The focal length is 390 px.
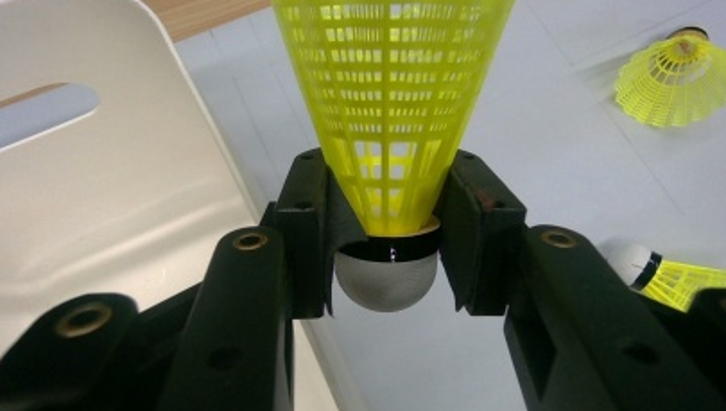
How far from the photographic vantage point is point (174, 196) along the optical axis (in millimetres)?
261

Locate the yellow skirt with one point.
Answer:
(393, 97)

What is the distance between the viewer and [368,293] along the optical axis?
3.88 inches

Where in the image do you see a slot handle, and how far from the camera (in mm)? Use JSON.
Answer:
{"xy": [40, 117], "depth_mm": 281}

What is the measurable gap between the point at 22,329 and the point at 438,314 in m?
0.259

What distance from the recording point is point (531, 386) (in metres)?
0.072

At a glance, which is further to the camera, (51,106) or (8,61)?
(51,106)

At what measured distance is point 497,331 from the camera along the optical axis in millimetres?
246

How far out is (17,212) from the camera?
0.219 meters

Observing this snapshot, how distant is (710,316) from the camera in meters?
0.062

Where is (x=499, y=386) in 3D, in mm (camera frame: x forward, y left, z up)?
(237, -84, -111)

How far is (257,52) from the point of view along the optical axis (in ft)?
0.979

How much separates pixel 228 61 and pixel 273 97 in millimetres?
48

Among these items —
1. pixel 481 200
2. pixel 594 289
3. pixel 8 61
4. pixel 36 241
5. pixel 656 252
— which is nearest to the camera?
pixel 594 289

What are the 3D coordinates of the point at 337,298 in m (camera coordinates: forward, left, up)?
(0.250, 0.016, -0.060)

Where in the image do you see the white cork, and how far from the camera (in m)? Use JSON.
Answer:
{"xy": [384, 279], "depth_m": 0.097}

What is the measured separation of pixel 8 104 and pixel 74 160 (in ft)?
0.448

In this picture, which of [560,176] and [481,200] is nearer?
[481,200]

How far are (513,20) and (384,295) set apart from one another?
0.296 meters

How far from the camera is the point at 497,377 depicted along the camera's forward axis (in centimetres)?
23.9
